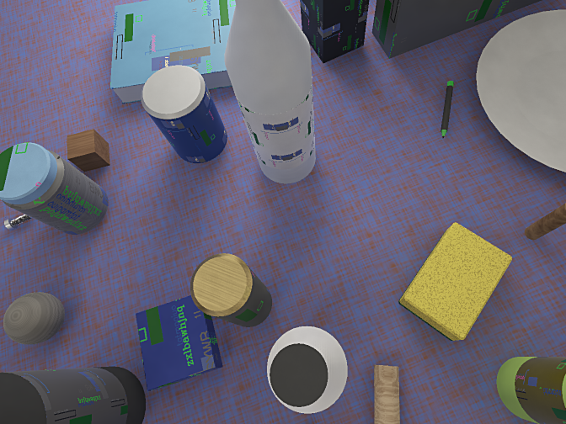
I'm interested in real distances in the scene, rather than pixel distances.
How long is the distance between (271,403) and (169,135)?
0.322m

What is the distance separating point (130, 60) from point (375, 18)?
0.357 m

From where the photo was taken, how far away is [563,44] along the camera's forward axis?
511 mm

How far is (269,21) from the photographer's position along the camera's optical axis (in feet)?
0.910

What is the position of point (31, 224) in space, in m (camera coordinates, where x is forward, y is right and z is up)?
(0.505, -0.331, -0.016)

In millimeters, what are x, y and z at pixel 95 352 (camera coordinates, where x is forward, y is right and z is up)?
(435, -214, -162)

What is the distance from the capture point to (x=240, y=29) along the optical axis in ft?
0.936

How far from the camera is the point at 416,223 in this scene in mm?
449

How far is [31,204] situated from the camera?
1.317ft

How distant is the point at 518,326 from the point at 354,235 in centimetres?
20.1

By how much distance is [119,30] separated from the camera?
56.9 centimetres

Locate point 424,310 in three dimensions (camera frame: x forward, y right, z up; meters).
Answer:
(0.379, 0.145, -0.101)

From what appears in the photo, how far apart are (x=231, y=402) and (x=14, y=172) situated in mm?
331

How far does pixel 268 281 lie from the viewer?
44.3 centimetres

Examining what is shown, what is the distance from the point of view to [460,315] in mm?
373

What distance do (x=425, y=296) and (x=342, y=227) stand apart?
12.6 centimetres

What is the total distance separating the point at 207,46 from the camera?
540 mm
